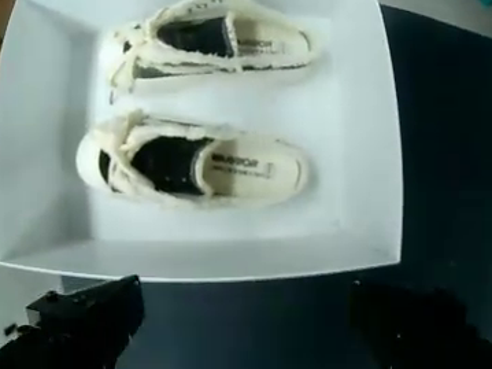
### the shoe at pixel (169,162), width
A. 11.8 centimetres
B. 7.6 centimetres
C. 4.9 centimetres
B

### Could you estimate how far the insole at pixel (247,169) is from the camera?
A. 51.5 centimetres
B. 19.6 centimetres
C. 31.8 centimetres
C

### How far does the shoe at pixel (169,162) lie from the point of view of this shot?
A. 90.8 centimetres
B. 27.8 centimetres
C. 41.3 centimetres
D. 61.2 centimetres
B

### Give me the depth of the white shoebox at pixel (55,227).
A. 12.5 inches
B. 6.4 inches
A

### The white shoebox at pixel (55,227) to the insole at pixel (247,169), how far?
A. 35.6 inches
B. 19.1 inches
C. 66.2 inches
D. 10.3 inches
D

